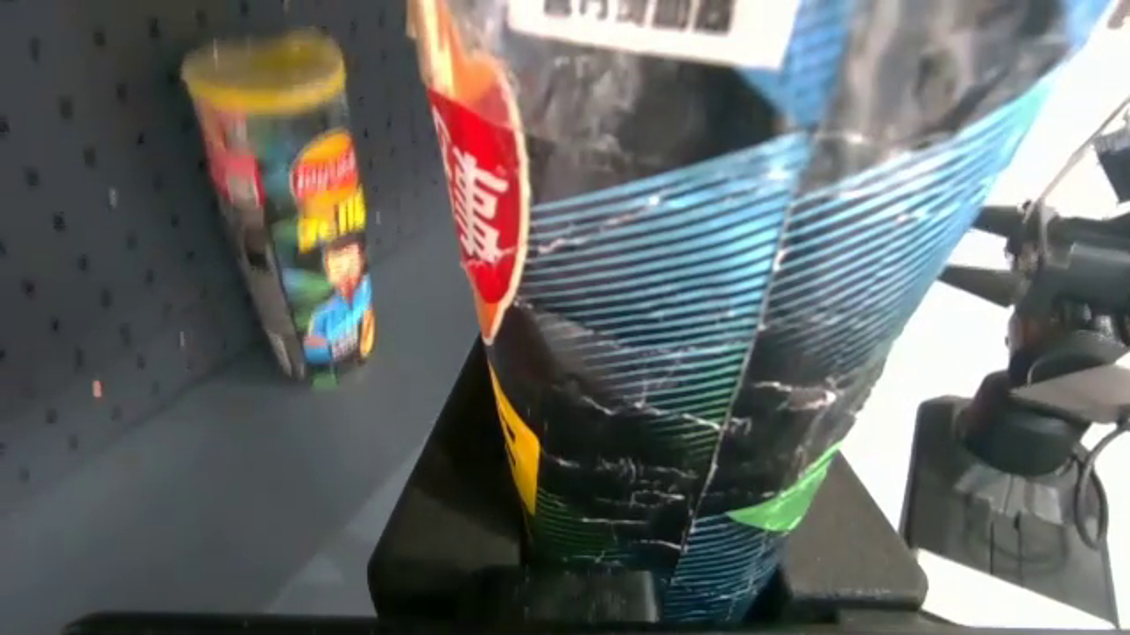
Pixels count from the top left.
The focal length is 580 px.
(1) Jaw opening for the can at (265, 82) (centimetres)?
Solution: 7.3 cm.
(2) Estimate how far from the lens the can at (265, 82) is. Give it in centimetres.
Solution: 27.0 cm.
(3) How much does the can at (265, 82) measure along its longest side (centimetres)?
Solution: 20.3 cm.
